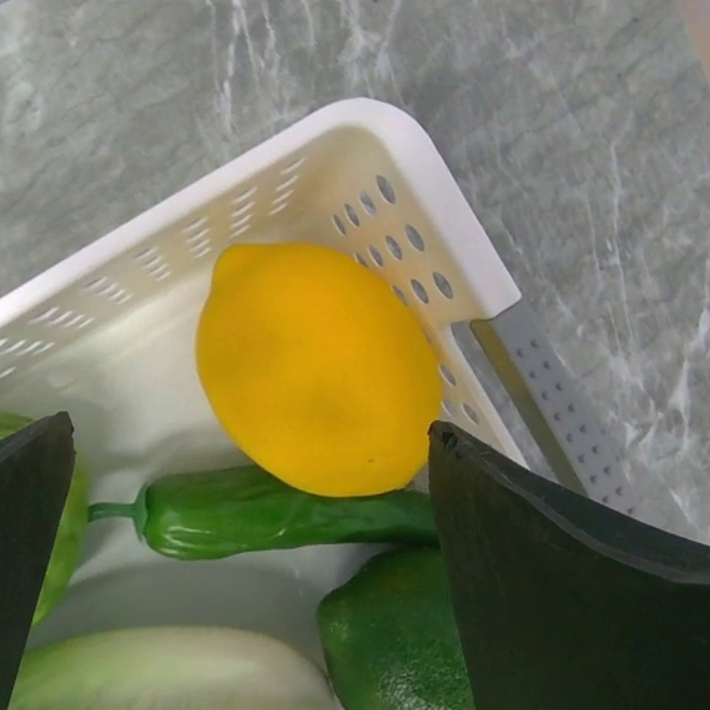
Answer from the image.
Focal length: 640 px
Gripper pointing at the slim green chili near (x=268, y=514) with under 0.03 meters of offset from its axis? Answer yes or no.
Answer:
no
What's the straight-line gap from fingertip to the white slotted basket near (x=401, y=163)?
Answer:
about 7.5 centimeters
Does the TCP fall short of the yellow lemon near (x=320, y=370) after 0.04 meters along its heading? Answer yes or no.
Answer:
no
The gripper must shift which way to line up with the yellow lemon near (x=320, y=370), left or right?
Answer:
right
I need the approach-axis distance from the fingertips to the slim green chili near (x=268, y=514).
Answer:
about 1.2 centimeters
